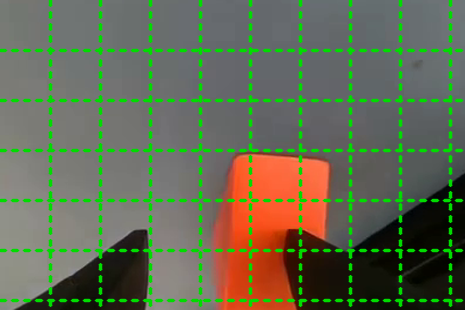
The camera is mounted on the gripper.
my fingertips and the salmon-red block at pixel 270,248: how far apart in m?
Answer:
0.015
